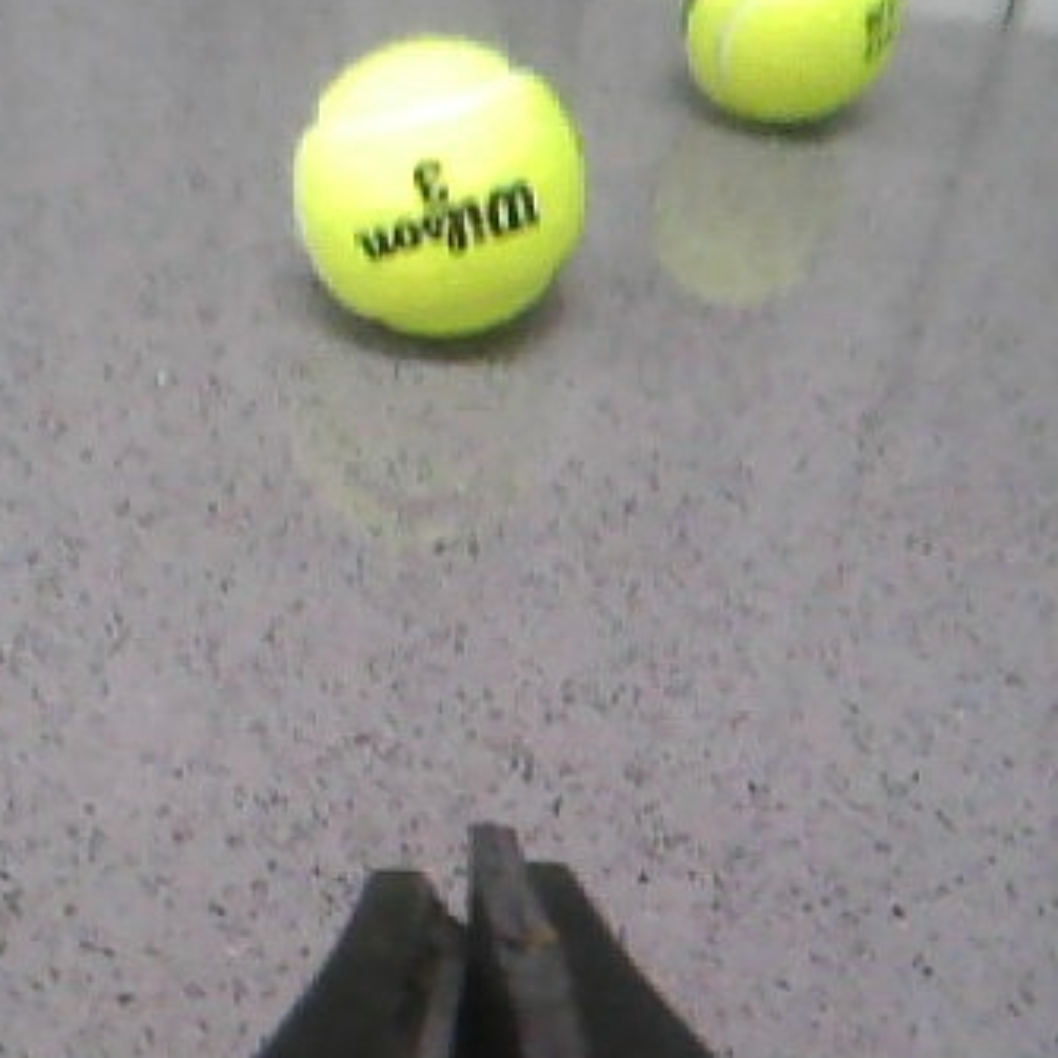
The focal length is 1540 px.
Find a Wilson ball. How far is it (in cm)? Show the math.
Pixel: (440, 153)
Endpoints: (438, 39), (438, 336)
Size in pixels = 336 - 39 = 297 px
Physical size: about 7.0 cm
Depth = focal length * physical size / size in pixels = 1540 * 7.0 / 297 = 36.3 cm
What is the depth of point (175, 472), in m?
0.347
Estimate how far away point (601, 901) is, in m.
0.258
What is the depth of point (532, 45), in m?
0.573
